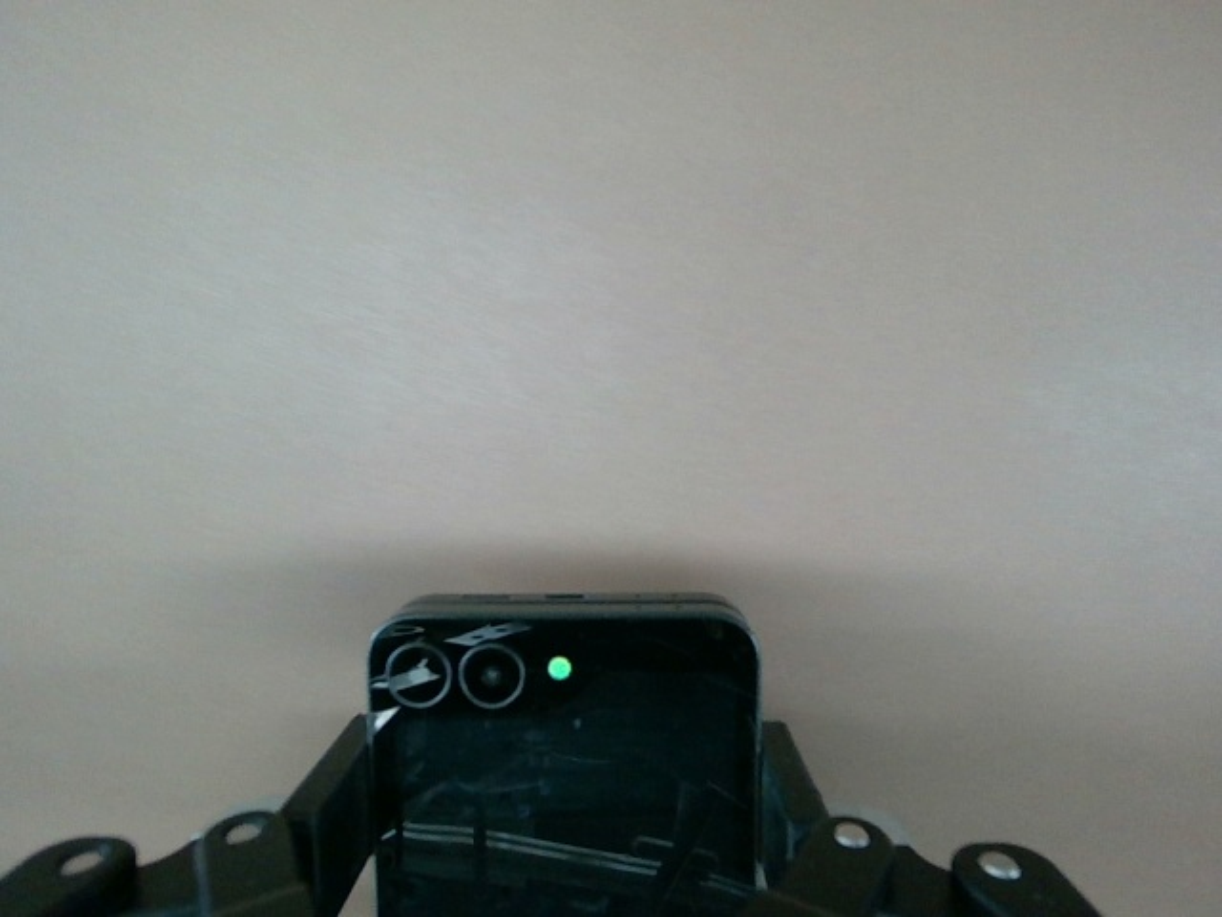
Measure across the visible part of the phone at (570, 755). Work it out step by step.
True span ≈ 6.8 cm
Edges: (373, 755), (758, 755)
Span in pixels = 758 − 373 = 385 px
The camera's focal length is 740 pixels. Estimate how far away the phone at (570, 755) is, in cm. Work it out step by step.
Depth = focal length × true span / span in pixels = 740 × 6.8 / 385 = 13.1 cm
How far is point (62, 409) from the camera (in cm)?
21.4
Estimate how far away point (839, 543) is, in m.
0.24
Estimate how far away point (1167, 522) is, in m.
0.24
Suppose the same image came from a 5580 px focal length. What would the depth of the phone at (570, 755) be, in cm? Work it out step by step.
Depth = focal length × true span / span in pixels = 5580 × 6.8 / 385 = 98.6 cm
